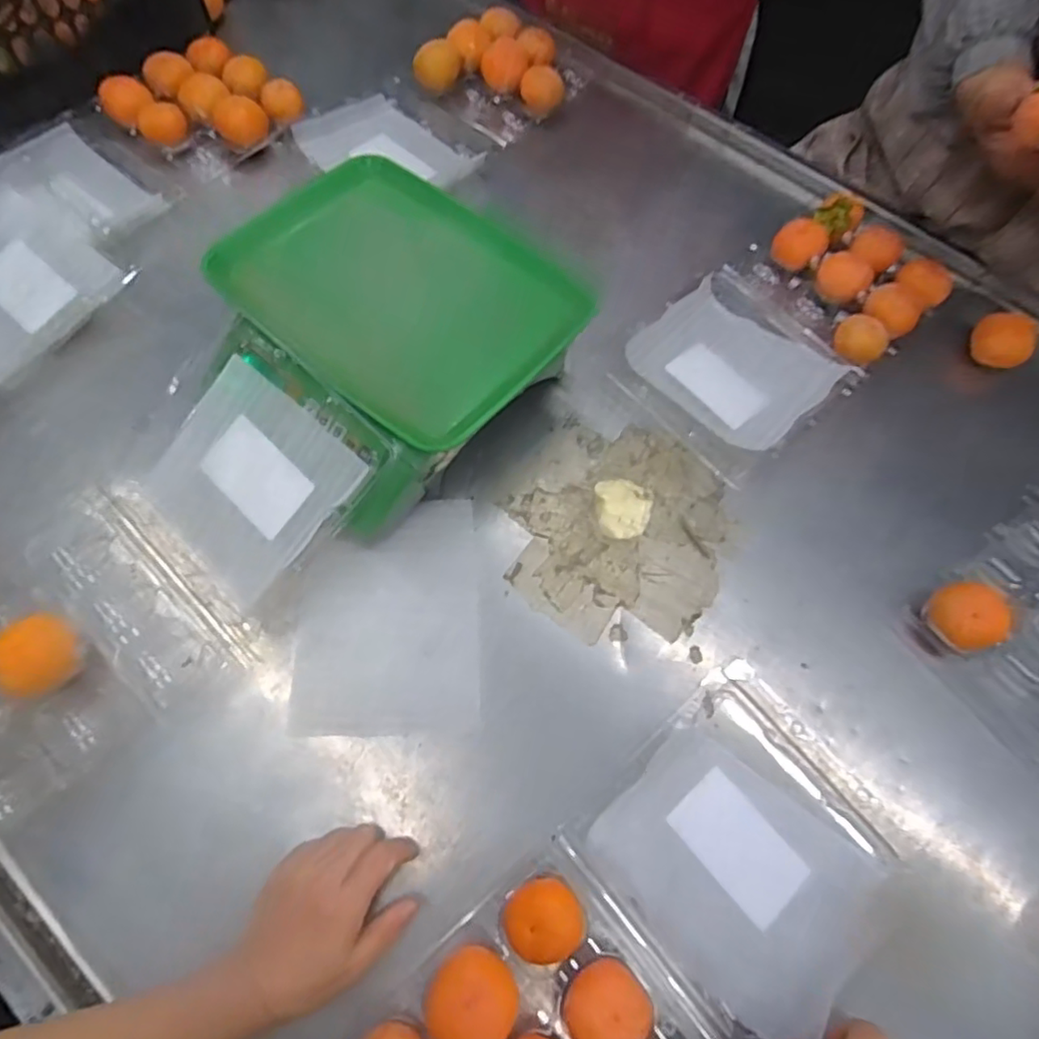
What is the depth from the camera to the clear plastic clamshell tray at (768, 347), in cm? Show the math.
Edges: (666, 425), (896, 232)
Real size parallel to the image plane ≈ 32.6 cm
Size in the image = sqrt((896 - 666)^2 + (425 - 232)^2) = 300 px
Focal length ≈ 620 px
Depth = focal length * real size / size in the image = 620 * 32.6 / 300 = 67.4 cm
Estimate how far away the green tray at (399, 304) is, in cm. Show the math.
Edges: (285, 195), (525, 390)
Real size parallel to the image plane ≈ 27.7 cm
Size in the image = sqrt((525 - 285)^2 + (390 - 195)^2) = 309 px
Depth = focal length * real size / size in the image = 620 * 27.7 / 309 = 55.6 cm
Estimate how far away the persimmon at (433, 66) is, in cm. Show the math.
Edges: (436, 38), (436, 94)
Real size parallel to the image plane ≈ 7.5 cm
Size in the image = 94 - 38 = 56 px
Depth = focal length * real size / size in the image = 620 * 7.5 / 56 = 83.0 cm
